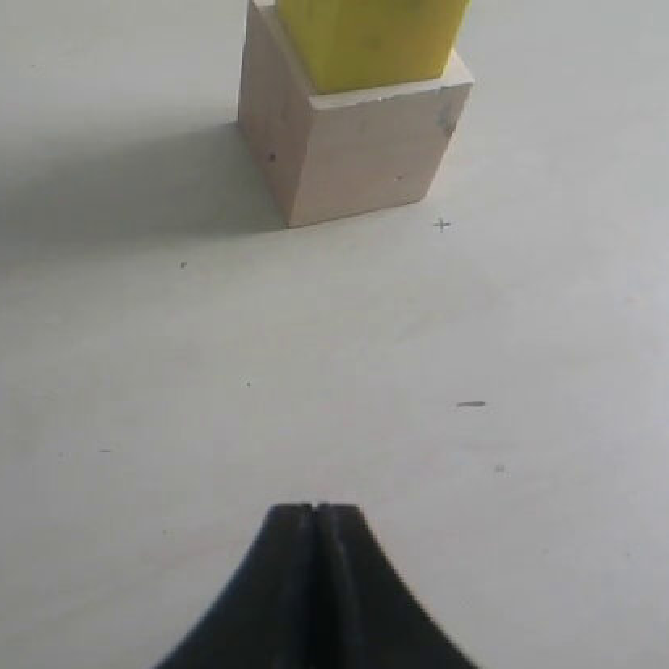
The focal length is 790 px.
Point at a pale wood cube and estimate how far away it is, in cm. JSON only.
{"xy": [351, 152], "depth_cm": 36.6}
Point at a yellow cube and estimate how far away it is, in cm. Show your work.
Position in the image: (354, 44)
Opposite edges: (294, 46), (451, 46)
Apparent size = 451 - 294 = 157 px
True size ≈ 6.7 cm
Depth = focal length · true size / apparent size = 790 · 6.7 / 157 = 33.7 cm
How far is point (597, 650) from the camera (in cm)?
31.5
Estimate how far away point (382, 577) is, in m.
0.094
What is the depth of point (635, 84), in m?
0.498
